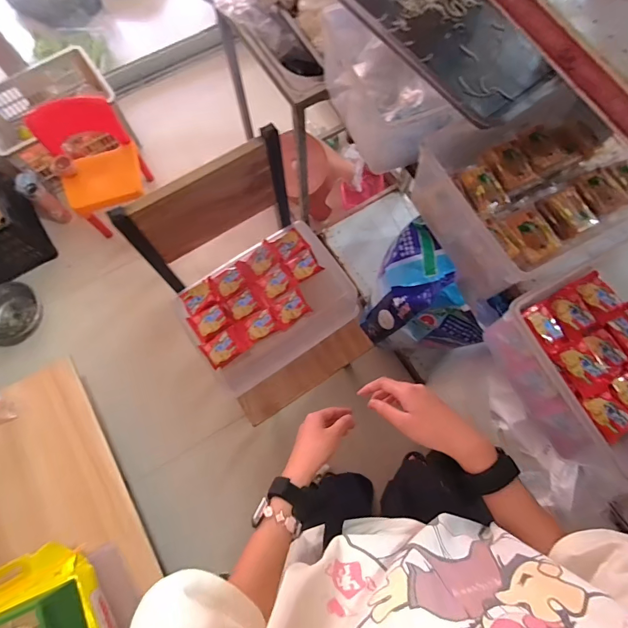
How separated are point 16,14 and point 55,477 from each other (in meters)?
2.144

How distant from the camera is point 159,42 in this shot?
2.059 meters

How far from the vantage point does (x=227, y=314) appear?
2.949 ft

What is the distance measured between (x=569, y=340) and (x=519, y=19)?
488 millimetres

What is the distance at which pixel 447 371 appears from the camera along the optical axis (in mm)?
1091

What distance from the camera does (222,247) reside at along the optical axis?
4.650 feet

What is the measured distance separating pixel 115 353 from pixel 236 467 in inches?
25.42

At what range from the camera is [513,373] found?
2.134ft

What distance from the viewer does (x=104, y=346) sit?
1.491 metres

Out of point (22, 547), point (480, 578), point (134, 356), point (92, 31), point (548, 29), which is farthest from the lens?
point (92, 31)

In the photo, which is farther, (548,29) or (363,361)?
(363,361)

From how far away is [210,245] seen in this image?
1399 mm

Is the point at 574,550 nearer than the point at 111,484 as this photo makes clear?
Yes

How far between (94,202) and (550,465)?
1.512 metres

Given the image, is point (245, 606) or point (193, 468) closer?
point (245, 606)

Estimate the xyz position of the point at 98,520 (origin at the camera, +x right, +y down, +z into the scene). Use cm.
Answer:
(-59.2, 57.2, 103.4)

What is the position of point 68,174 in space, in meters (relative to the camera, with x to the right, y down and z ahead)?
(-0.843, -0.476, 1.344)

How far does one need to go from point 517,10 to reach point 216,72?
180.0 cm

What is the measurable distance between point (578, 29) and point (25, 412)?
1.466 metres

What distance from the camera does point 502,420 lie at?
709 mm

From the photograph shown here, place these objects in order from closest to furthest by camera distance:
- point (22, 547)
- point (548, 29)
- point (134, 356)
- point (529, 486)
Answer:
1. point (548, 29)
2. point (529, 486)
3. point (22, 547)
4. point (134, 356)

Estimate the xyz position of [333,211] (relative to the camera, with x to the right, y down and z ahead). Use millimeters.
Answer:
(78, -408, 1531)

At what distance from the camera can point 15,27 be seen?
1908 mm
